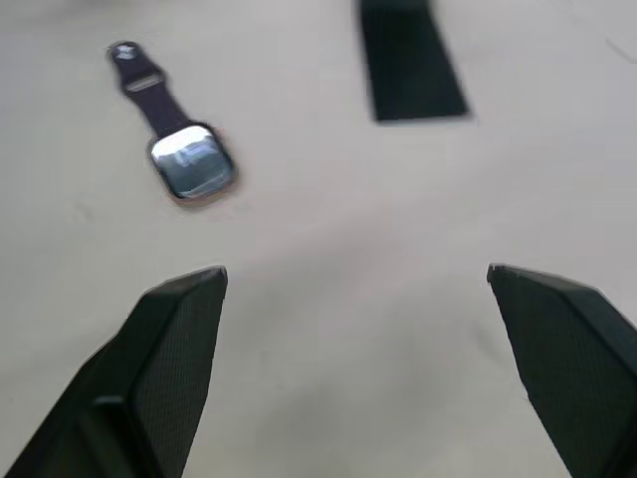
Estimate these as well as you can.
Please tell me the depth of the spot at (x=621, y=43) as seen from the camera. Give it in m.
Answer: Around 0.259 m.
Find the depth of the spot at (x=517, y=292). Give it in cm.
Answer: I'd say 9.1 cm.
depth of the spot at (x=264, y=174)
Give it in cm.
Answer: Somewhere near 20.1 cm.
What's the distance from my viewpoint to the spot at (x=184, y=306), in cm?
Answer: The depth is 7.3 cm.
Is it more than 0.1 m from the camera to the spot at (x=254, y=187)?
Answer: yes
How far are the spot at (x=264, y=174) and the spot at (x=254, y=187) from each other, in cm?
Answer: My estimate is 0.9 cm.
